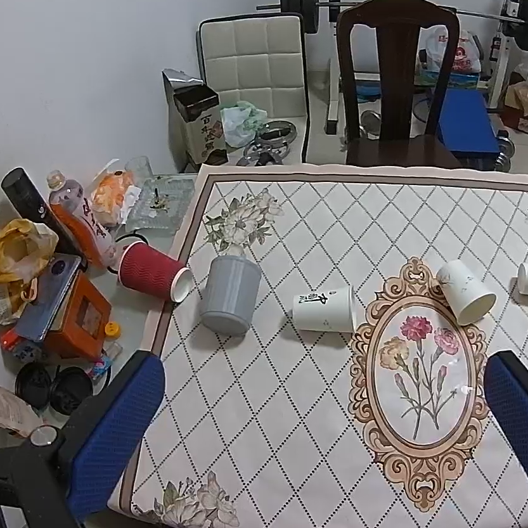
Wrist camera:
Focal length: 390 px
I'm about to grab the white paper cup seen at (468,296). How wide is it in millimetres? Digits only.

61

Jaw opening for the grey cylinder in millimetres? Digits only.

78

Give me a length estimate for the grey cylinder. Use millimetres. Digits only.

122

